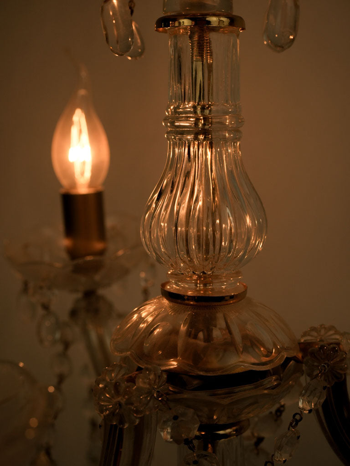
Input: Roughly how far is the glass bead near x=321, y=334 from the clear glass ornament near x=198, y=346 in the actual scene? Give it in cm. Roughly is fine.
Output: 9
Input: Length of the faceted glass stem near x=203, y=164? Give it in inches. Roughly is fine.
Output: 6
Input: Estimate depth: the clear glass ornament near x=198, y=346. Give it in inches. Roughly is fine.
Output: 17
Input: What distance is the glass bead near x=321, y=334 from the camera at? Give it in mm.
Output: 490
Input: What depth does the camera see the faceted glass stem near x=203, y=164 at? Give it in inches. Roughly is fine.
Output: 18
